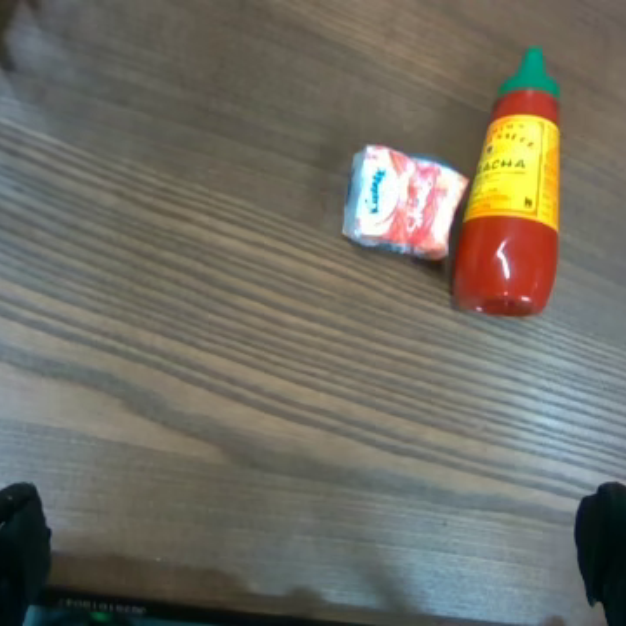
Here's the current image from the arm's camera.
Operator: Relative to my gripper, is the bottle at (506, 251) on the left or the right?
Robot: Right
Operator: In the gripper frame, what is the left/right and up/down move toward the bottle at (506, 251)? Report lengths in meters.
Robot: Right 0.111 meters, then down 0.041 meters
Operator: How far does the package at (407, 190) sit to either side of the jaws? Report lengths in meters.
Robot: Right 0.052 meters
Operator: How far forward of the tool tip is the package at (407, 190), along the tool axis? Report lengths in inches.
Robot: 10.3 inches
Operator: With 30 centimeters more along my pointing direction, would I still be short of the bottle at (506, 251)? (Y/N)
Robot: N
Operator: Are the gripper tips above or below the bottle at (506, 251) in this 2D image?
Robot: Below
